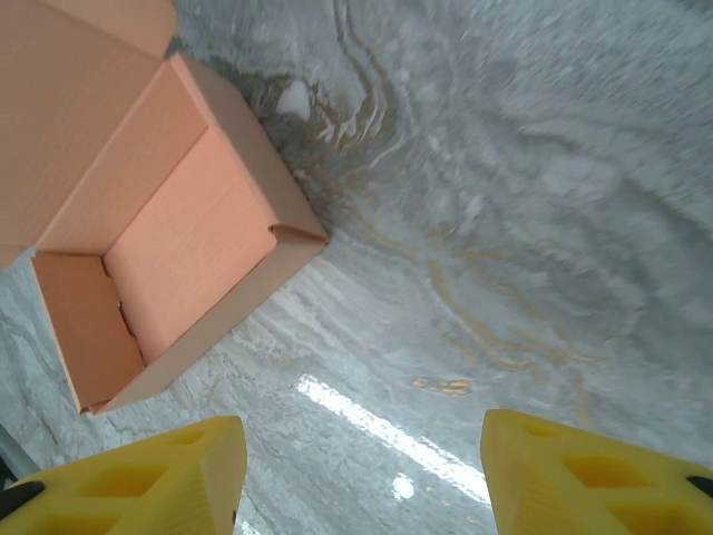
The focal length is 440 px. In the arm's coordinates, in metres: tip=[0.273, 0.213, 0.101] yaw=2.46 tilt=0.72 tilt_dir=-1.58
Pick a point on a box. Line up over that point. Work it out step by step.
Box: at (162, 211)
Where the gripper would land: (468, 376)
Offset right in the picture ~ -0.175 m
Offset up in the picture ~ 0.087 m
Picture right, in the arm's axes = (cos(yaw), sin(yaw)) = (cos(2.46), sin(2.46)) = (-0.777, 0.630)
Picture up, in the arm's axes = (-sin(yaw), cos(yaw)) = (-0.630, -0.777)
Move = offset right * picture right + offset up * picture up = -0.175 * (-0.777, 0.630) + 0.087 * (-0.630, -0.777) = (0.081, -0.178) m
New position = tip + move = (0.273, 0.213) + (0.081, -0.178) = (0.354, 0.035) m
Distance to move = sqrt(0.081**2 + (-0.178)**2) = 0.196 m
Lined up before the move (within 0.02 m)? 0.196 >= 0.02, so no
